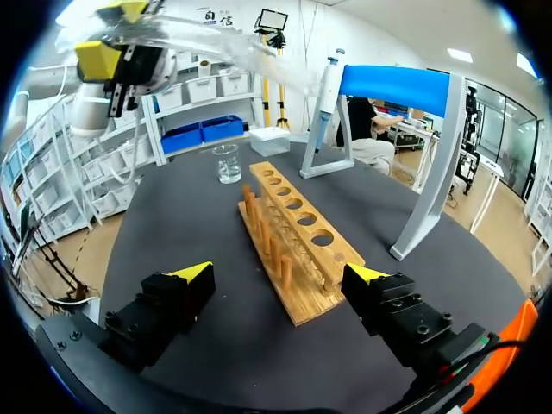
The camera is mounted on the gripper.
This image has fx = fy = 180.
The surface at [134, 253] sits 25.1 cm from the camera.
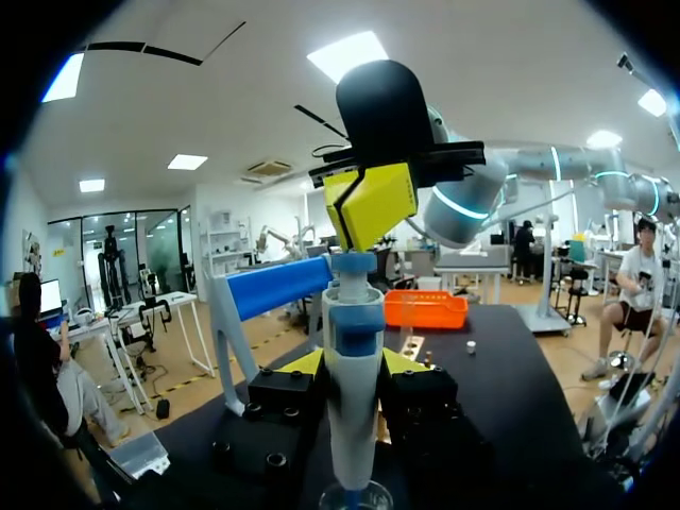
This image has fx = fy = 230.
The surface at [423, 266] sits 401.7 cm from the camera.
